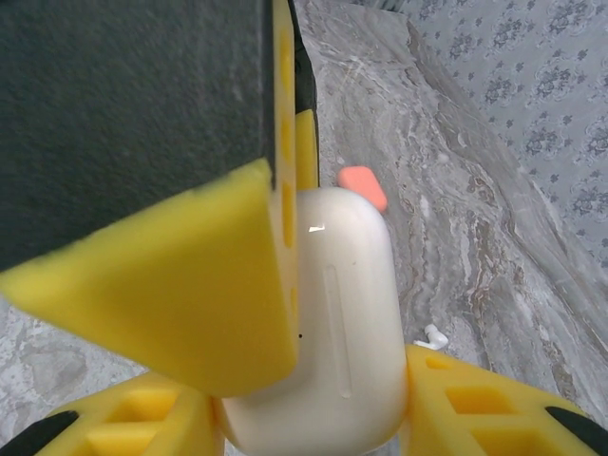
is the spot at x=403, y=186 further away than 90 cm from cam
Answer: nope
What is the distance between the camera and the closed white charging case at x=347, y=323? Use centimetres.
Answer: From the lens, the closed white charging case at x=347, y=323 is about 7.3 cm away.
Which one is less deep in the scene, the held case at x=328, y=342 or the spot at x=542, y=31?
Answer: Looking at the held case at x=328, y=342 and the spot at x=542, y=31, what sits nearer the lens is the held case at x=328, y=342.
